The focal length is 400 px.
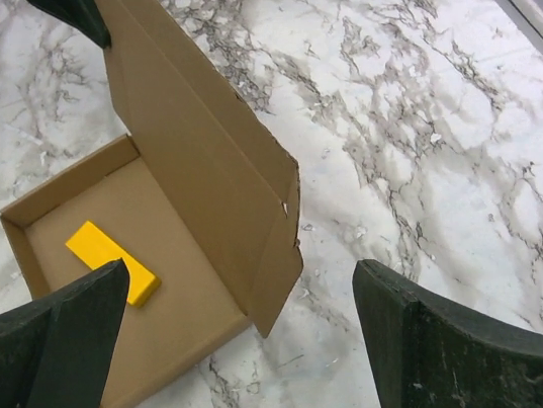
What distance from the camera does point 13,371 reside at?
0.075 meters

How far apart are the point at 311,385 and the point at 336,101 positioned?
26.9 cm

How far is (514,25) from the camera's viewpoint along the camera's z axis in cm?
44.2

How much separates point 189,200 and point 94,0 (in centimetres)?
15.6

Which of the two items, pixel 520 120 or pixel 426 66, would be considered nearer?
pixel 520 120

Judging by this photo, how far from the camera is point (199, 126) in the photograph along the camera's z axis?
0.225 metres

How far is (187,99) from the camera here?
0.223 meters

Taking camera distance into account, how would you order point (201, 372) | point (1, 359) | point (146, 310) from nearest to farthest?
point (1, 359) < point (201, 372) < point (146, 310)

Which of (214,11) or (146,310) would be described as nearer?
(146,310)

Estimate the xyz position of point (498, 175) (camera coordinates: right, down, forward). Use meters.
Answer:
(0.198, -0.025, 0.354)

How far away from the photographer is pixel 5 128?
0.434 m

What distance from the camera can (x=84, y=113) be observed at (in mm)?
433

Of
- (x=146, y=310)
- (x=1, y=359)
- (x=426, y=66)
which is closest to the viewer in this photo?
(x=1, y=359)

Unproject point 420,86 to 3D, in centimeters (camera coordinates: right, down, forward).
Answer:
(15.0, -11.9, 41.1)

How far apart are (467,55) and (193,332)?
15.32 inches

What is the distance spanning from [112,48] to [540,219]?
0.365 meters

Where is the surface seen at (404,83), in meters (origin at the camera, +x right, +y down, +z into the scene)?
(0.136, -0.123, 0.415)

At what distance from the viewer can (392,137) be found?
0.384 m

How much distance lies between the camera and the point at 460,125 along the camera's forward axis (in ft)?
1.262

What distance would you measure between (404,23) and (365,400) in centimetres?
39.5

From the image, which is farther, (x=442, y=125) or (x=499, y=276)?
(x=442, y=125)

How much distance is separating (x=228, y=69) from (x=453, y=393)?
42.3 cm

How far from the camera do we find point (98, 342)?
11.6 cm
